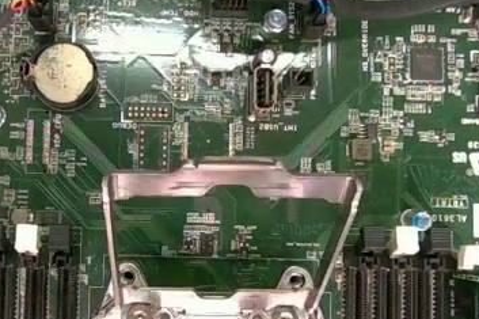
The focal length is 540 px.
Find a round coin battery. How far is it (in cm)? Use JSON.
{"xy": [65, 73], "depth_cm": 17.5}
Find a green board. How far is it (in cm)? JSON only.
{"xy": [417, 134], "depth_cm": 18.1}
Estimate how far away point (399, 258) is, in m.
0.17
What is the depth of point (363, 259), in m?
0.16
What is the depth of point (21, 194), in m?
0.18
